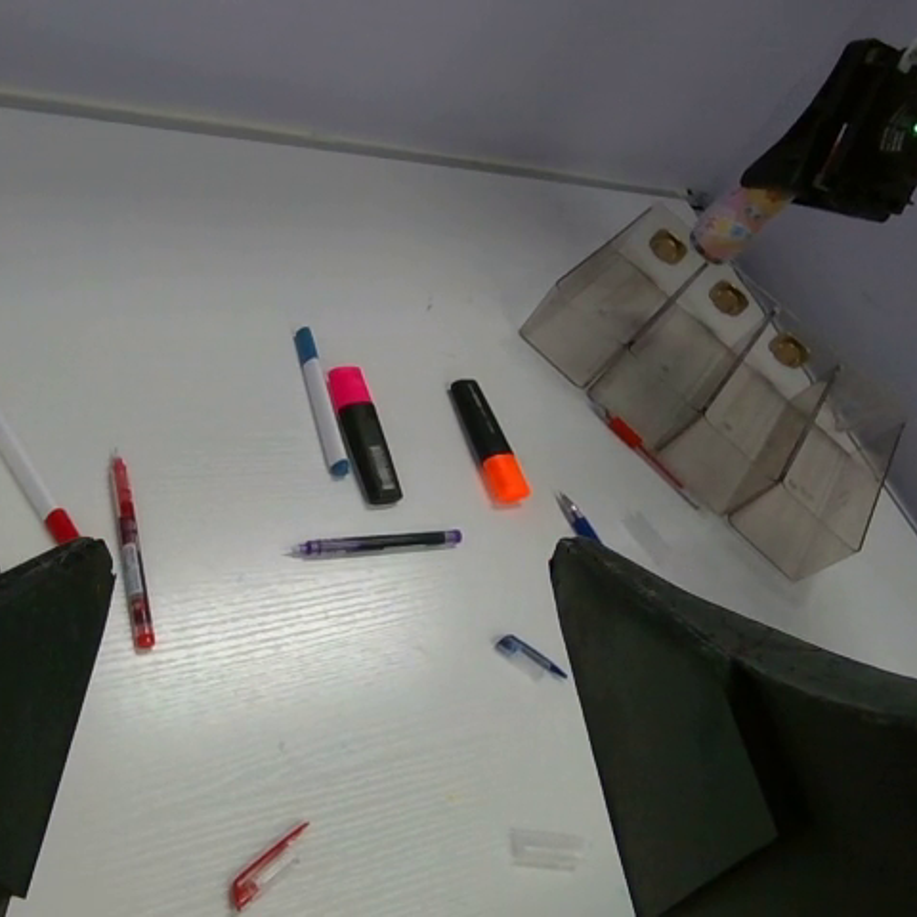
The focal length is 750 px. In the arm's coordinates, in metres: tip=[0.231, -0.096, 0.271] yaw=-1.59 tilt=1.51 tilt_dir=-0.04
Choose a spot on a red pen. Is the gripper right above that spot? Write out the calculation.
Red pen: pixel (128, 547)
Spot straight below the gripper: (151, 808)
Error right in the image ≈ -0.033 m
Error up in the image ≈ 0.129 m
Image right, in the arm's axes = (cos(yaw), sin(yaw)) = (cos(-1.59), sin(-1.59)) = (-0.019, -1.000)
Image up, in the arm's axes = (-sin(yaw), cos(yaw)) = (1.000, -0.019)
Move = error right * image right + error up * image up = -0.033 * (-0.019, -1.000) + 0.129 * (1.000, -0.019) = (0.130, 0.031) m
Goal = tip + move = (0.231, -0.096) + (0.130, 0.031) = (0.361, -0.065) m
Distance to move = sqrt(0.130^2 + 0.031^2) = 0.134 m
Lined up (within 0.02 m)? 0.134 >= 0.02, so no
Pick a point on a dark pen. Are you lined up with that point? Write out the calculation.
Dark pen: pixel (377, 545)
Spot straight below the gripper: (151, 808)
Error right in the image ≈ 0.115 m
Error up in the image ≈ 0.162 m
Image right, in the arm's axes = (cos(yaw), sin(yaw)) = (cos(-1.59), sin(-1.59)) = (-0.019, -1.000)
Image up, in the arm's axes = (-sin(yaw), cos(yaw)) = (1.000, -0.019)
Move = error right * image right + error up * image up = 0.115 * (-0.019, -1.000) + 0.162 * (1.000, -0.019) = (0.160, -0.118) m
Goal = tip + move = (0.231, -0.096) + (0.160, -0.118) = (0.391, -0.214) m
Distance to move = sqrt(0.160^2 + (-0.118)^2) = 0.199 m
Lined up (within 0.02 m)? 0.199 >= 0.02, so no
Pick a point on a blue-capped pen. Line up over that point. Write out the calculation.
Blue-capped pen: pixel (319, 400)
Spot straight below the gripper: (151, 808)
Error right in the image ≈ 0.073 m
Error up in the image ≈ 0.267 m
Image right, in the arm's axes = (cos(yaw), sin(yaw)) = (cos(-1.59), sin(-1.59)) = (-0.019, -1.000)
Image up, in the arm's axes = (-sin(yaw), cos(yaw)) = (1.000, -0.019)
Move = error right * image right + error up * image up = 0.073 * (-0.019, -1.000) + 0.267 * (1.000, -0.019) = (0.266, -0.078) m
Goal = tip + move = (0.231, -0.096) + (0.266, -0.078) = (0.497, -0.174) m
Distance to move = sqrt(0.266^2 + (-0.078)^2) = 0.277 m
Lined up before moving (within 0.02 m)? 0.277 >= 0.02, so no
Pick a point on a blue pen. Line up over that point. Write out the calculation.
Blue pen: pixel (577, 518)
Spot straight below the gripper: (151, 808)
Error right in the image ≈ 0.277 m
Error up in the image ≈ 0.217 m
Image right, in the arm's axes = (cos(yaw), sin(yaw)) = (cos(-1.59), sin(-1.59)) = (-0.019, -1.000)
Image up, in the arm's axes = (-sin(yaw), cos(yaw)) = (1.000, -0.019)
Move = error right * image right + error up * image up = 0.277 * (-0.019, -1.000) + 0.217 * (1.000, -0.019) = (0.212, -0.281) m
Goal = tip + move = (0.231, -0.096) + (0.212, -0.281) = (0.443, -0.377) m
Distance to move = sqrt(0.212^2 + (-0.281)^2) = 0.352 m
Lined up before moving (within 0.02 m)? 0.352 >= 0.02, so no
